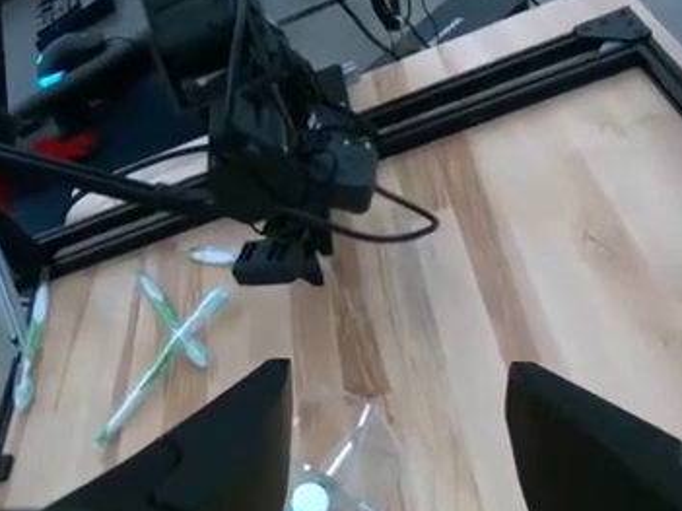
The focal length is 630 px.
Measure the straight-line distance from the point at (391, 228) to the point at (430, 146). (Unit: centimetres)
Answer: 11.8
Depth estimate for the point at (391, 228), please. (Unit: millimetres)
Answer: 631
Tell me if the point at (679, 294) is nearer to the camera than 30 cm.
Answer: Nope.
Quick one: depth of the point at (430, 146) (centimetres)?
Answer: 68.9
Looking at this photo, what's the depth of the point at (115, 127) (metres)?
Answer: 1.559
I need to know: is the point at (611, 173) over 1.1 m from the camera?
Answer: Nope.
